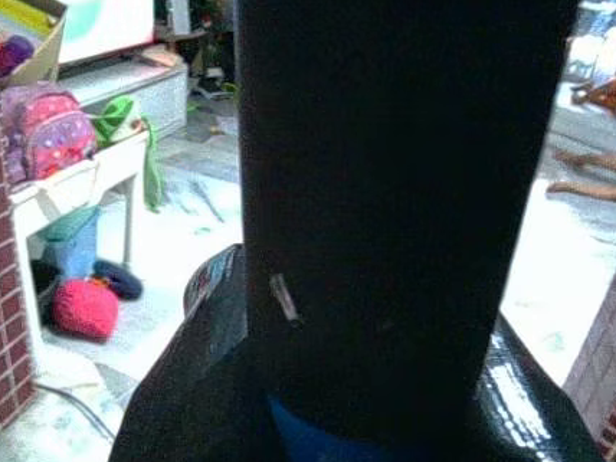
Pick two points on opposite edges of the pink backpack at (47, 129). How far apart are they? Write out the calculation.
Physical size: about 17.7 cm
Endpoints: (40, 82), (54, 172)
Size in the image = sqrt((54 - 40)^2 + (172 - 82)^2) = 91 px
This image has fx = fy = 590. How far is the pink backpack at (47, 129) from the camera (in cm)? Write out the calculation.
Depth = focal length * physical size / size in the image = 590 * 17.7 / 91 = 114.8 cm
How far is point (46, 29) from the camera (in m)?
1.27
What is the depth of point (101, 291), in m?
1.35
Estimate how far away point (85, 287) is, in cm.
133.9
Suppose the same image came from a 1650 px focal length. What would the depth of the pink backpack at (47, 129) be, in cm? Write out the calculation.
Depth = focal length * physical size / size in the image = 1650 * 17.7 / 91 = 320.9 cm
